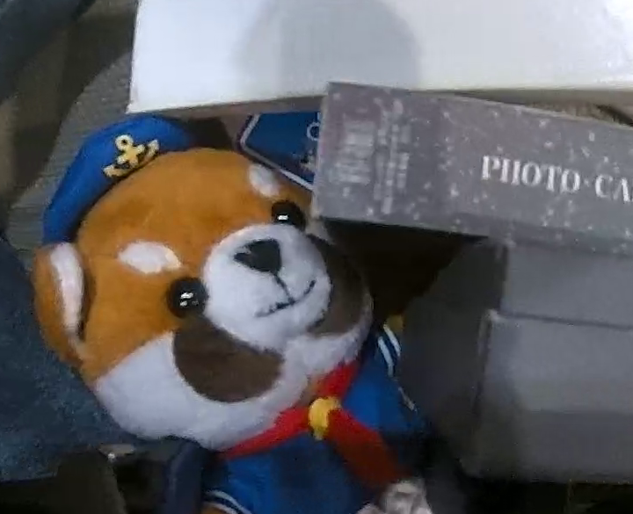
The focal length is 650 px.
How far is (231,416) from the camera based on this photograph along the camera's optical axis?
0.122m

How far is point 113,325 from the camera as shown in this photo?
124mm

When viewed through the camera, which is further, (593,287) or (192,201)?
(192,201)

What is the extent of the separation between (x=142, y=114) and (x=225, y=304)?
52mm

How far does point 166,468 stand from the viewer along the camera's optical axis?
99 millimetres

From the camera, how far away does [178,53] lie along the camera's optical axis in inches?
5.31

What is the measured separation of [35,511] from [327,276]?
0.220ft

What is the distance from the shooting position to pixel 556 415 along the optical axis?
77 millimetres

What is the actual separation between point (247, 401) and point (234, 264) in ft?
0.086

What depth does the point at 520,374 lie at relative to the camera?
3.08 inches

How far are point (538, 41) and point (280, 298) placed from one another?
65 mm

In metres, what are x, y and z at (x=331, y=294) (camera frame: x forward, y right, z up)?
(0.122, 0.003, -0.007)

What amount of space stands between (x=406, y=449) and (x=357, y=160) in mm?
64

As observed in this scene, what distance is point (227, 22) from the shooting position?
12.9cm

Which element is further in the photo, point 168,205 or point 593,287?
point 168,205

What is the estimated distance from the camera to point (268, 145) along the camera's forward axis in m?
0.137

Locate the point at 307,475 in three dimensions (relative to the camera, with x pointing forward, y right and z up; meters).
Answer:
(0.128, -0.002, -0.045)

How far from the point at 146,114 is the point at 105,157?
0.044 feet

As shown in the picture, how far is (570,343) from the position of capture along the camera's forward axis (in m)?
0.078

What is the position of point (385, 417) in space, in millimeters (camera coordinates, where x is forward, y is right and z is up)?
(129, 14, -33)
